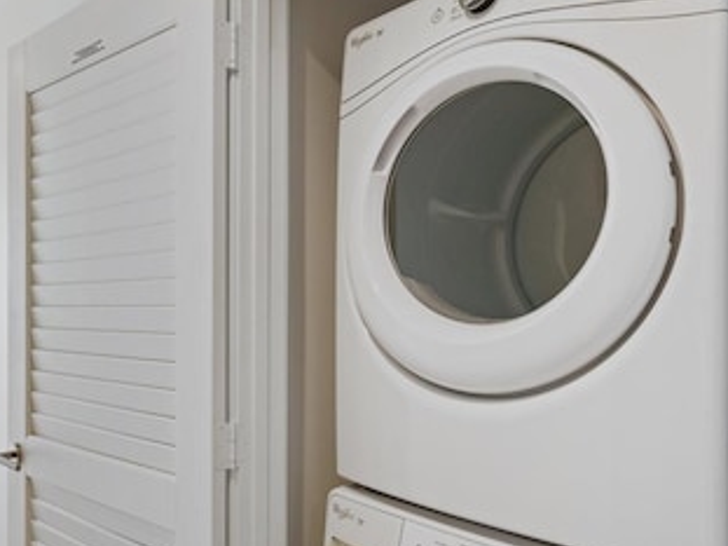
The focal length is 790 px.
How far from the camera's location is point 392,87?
139cm

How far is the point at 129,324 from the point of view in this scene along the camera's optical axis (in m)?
1.60

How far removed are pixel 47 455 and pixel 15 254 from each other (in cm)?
53

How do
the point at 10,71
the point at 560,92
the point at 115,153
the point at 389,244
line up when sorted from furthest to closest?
the point at 10,71 → the point at 115,153 → the point at 389,244 → the point at 560,92

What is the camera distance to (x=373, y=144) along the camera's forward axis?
1401 mm

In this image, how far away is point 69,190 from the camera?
5.81 ft

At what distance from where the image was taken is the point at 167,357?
151cm

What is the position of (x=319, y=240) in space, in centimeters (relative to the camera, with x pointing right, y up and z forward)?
(-10, 7, 166)

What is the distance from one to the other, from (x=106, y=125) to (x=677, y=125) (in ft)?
3.70

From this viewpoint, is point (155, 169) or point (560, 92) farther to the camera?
point (155, 169)

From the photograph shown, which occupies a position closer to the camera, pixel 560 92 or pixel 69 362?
pixel 560 92

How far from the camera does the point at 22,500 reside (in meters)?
1.87

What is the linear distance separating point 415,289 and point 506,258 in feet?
1.06

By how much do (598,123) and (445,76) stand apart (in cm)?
27

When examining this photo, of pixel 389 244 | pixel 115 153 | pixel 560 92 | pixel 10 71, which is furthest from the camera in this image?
pixel 10 71

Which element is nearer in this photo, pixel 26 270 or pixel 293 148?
pixel 293 148

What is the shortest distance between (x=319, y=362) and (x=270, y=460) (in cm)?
24

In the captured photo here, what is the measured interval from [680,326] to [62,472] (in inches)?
52.8

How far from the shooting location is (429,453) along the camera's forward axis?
128cm

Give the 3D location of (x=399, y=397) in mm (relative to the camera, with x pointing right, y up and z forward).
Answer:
(52, -206, 1328)

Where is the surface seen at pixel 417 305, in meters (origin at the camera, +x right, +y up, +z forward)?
(0.08, -0.05, 1.31)

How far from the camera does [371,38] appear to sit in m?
1.45

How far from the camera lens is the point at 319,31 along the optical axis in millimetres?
1701
